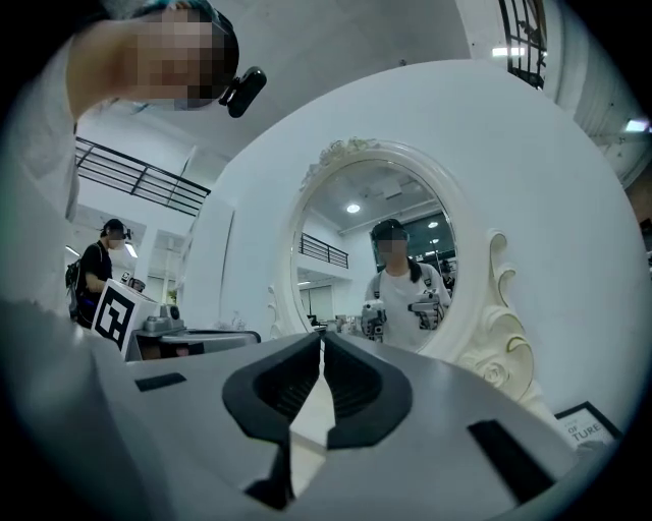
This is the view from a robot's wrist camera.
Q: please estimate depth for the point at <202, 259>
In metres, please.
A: It's about 0.860 m away.
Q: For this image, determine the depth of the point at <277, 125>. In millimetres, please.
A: 1172 mm, roughly.
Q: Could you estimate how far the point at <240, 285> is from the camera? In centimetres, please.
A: Roughly 73.7 cm from the viewpoint.
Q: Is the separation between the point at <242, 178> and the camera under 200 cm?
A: Yes
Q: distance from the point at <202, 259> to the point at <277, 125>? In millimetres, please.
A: About 1362 mm apart.
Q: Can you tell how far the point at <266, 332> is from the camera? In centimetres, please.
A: 48.7 cm or so.
